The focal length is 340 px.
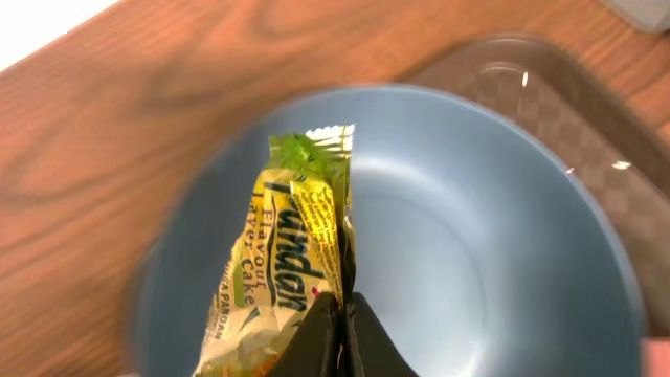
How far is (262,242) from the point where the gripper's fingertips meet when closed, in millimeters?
31

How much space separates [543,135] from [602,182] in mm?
41

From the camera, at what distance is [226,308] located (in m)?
0.108

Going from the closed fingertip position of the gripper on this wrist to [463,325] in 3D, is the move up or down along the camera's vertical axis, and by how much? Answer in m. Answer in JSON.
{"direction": "down", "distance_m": 0.036}

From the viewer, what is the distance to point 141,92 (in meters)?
0.237

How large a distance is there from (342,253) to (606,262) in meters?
0.114

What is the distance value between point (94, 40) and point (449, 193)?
0.279 meters

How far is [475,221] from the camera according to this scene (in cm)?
18.1

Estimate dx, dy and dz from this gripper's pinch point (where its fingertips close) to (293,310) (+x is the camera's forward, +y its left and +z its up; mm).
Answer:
(3, 12, -1)

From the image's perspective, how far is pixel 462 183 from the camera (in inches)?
7.08

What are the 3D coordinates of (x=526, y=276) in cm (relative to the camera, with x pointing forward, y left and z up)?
(16.4, -9.2, -4.3)

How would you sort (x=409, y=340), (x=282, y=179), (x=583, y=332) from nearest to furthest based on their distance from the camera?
(x=282, y=179)
(x=583, y=332)
(x=409, y=340)

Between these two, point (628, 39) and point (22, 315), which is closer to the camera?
point (22, 315)

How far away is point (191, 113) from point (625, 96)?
0.280 metres

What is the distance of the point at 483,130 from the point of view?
0.160 metres

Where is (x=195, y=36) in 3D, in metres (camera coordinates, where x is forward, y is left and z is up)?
(0.248, 0.105, 0.113)

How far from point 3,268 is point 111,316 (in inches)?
3.13

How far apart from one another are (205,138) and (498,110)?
188mm

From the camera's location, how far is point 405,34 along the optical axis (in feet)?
0.772

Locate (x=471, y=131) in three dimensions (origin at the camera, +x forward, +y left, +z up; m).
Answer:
(0.163, -0.064, 0.028)

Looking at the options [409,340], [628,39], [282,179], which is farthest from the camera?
[628,39]

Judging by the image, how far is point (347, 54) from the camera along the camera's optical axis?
23.4 centimetres

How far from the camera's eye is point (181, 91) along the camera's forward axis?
23.5cm

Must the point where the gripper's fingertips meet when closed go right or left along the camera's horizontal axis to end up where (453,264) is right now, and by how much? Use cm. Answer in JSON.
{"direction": "right", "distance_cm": 6.3}

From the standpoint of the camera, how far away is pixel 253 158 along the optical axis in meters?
0.175

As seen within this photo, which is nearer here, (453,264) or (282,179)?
(282,179)

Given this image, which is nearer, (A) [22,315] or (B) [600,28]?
(A) [22,315]
